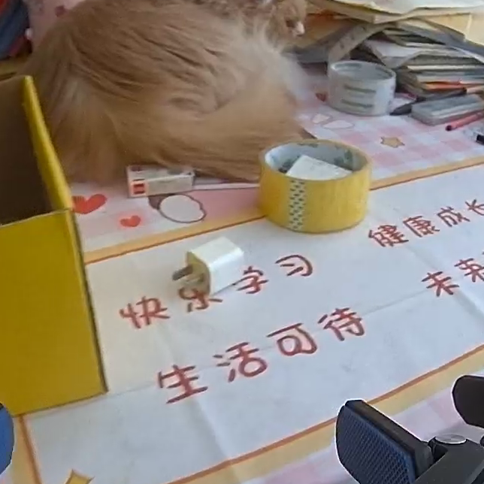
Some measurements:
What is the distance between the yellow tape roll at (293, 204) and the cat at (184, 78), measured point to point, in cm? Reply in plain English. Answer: Going straight from the yellow tape roll at (293, 204) to the cat at (184, 78) covers 16.5 cm.
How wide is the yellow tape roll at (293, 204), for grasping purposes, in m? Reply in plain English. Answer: The width across the yellow tape roll at (293, 204) works out to 0.085 m.
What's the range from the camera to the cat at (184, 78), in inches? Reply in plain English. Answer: From where the picture was taken, the cat at (184, 78) is about 18.9 in away.
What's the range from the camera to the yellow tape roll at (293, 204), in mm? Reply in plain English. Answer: The z-distance from the camera to the yellow tape roll at (293, 204) is 404 mm.
